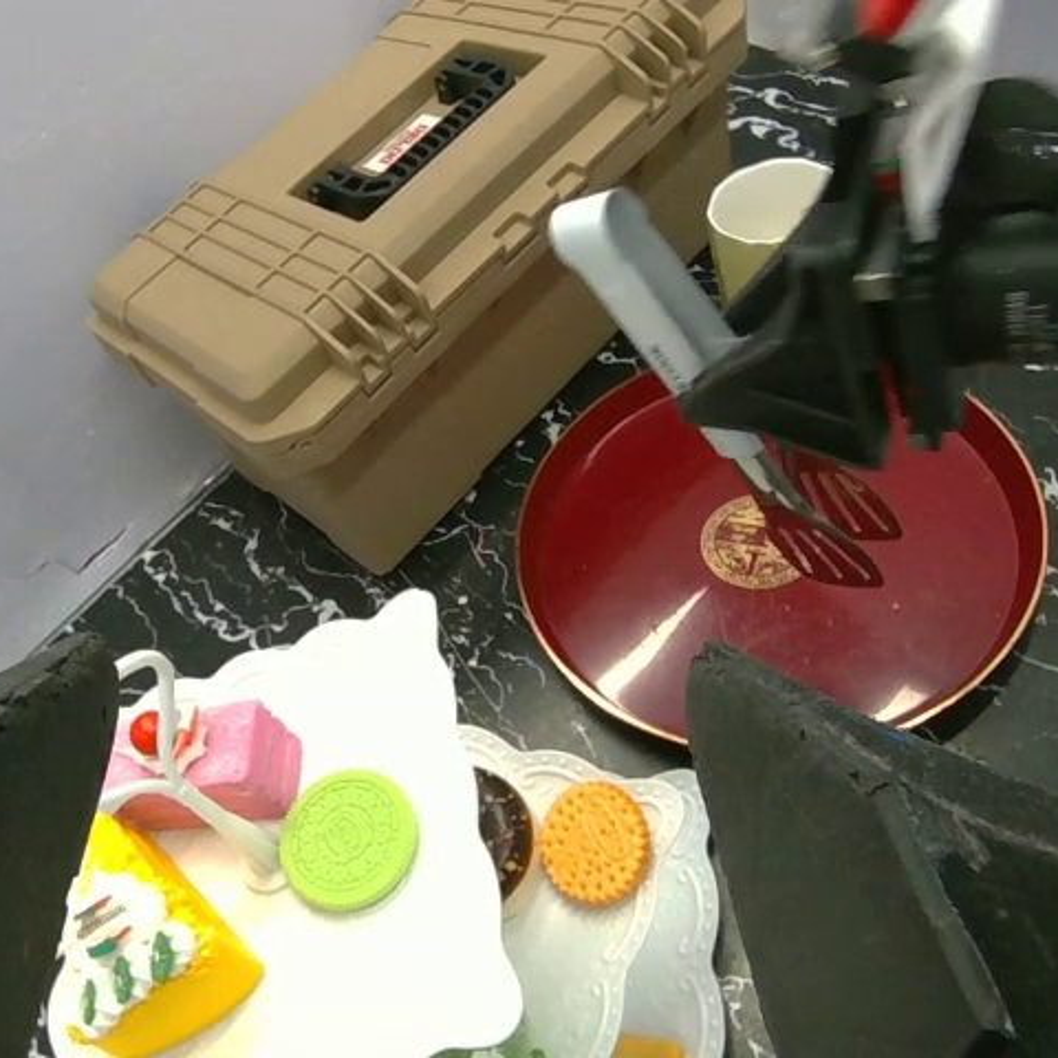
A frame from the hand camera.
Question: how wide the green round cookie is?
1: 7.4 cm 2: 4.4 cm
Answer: 2

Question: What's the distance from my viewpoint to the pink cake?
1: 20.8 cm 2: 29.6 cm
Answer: 2

